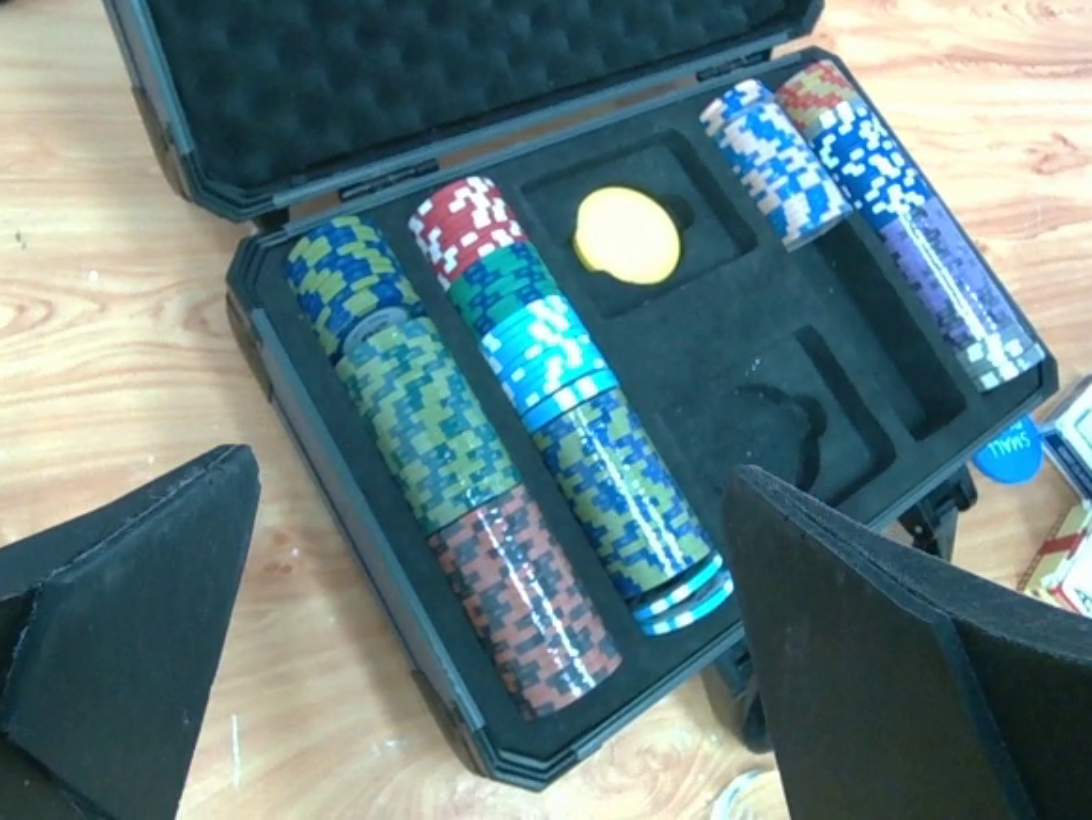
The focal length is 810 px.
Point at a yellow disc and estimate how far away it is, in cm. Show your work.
Pixel: (628, 245)
Endpoints: (577, 218), (679, 252)
Apparent span = √((679 − 577)² + (252 − 218)²) = 108 px
True span ≈ 4.8 cm
Depth = focal length × true span ÷ apparent span = 810 × 4.8 ÷ 108 = 36.0 cm
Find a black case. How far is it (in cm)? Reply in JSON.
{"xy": [369, 59], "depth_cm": 31.2}
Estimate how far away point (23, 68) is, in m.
0.339
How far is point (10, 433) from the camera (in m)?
0.289
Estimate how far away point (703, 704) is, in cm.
33.0
